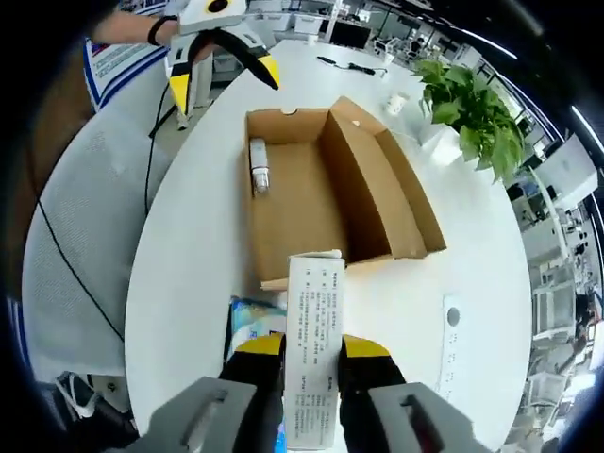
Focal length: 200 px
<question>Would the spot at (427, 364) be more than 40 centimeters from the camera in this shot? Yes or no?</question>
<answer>no</answer>
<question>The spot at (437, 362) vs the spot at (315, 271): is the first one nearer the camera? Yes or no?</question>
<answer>no</answer>
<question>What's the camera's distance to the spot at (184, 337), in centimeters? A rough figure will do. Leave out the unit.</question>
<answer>22</answer>
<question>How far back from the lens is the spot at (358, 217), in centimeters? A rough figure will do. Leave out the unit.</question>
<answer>29</answer>
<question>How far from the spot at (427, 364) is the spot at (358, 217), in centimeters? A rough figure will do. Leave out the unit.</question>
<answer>29</answer>
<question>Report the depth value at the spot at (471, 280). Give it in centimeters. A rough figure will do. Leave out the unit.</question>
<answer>34</answer>
